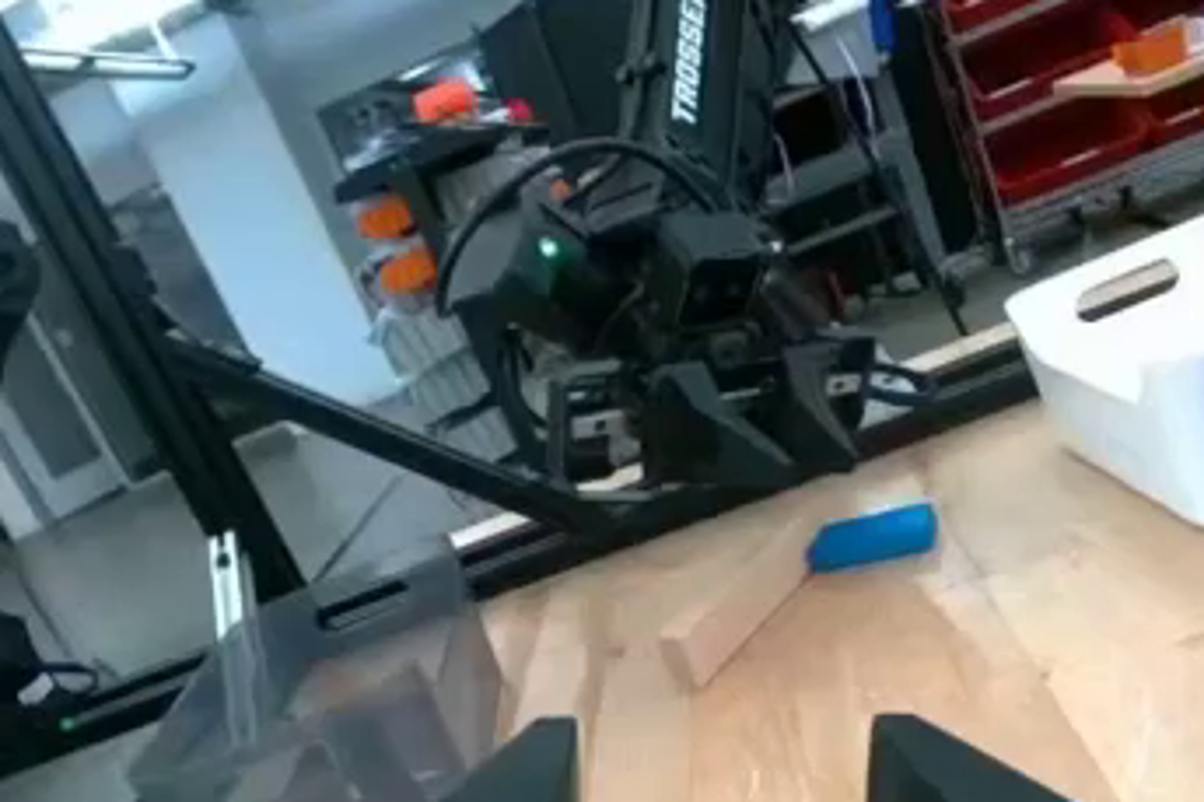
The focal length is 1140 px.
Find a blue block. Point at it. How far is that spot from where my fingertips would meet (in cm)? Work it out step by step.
Where the fingertips would meet: pixel (721, 758), depth ≈ 10.9 cm
Blue block: pixel (890, 537), depth ≈ 55.5 cm
Ahead = object depth − fingertip depth = 55.5 − 10.9 = 44.6 cm
Right of the fingertips ≈ 12.6 cm
Down from the fingertips ≈ -3.2 cm
Distance = √(ahead² + right² + down²) = √(44.6² + 12.6² + (-3.2)²) = 46.5 cm
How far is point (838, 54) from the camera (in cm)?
358.4
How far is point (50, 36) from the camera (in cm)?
422.1
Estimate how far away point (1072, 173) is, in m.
3.657
